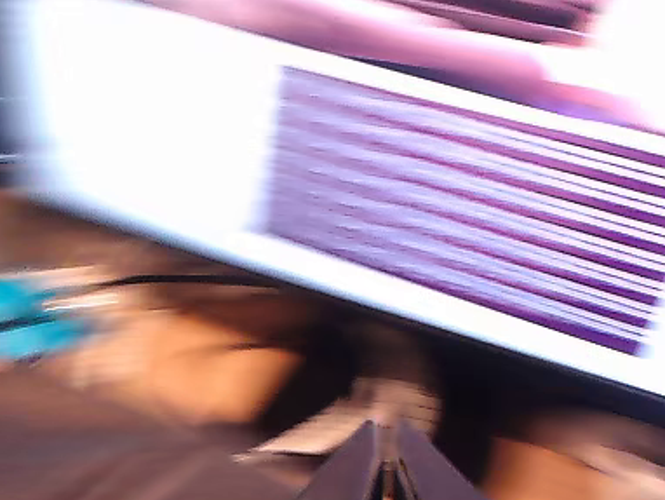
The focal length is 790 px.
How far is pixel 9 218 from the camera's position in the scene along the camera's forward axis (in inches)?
25.69

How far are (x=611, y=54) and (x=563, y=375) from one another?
0.181 metres

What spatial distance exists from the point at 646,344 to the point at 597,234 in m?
0.069

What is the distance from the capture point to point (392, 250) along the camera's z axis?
45.1cm

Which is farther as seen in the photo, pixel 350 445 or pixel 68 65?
pixel 68 65

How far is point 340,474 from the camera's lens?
106 millimetres

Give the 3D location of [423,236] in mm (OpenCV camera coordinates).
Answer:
(51, -8, 438)

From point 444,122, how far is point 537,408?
25.7 centimetres

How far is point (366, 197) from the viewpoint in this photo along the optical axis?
0.442 m

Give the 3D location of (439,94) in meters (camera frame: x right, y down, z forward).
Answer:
(0.054, -0.078, 0.398)

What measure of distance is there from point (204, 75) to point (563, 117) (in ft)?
0.655

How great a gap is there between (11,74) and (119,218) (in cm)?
10.9

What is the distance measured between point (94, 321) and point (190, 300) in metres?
0.078

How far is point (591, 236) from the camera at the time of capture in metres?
0.396

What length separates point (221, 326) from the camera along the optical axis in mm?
626

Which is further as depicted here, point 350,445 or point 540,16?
point 540,16

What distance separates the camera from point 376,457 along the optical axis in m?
0.113

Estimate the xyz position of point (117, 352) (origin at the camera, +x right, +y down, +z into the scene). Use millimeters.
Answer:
(-161, 77, 599)

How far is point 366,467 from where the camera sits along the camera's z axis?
109 millimetres

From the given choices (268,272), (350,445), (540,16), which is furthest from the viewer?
(268,272)

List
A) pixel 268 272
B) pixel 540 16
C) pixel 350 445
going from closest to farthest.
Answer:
pixel 350 445 < pixel 540 16 < pixel 268 272

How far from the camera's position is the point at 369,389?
571 mm
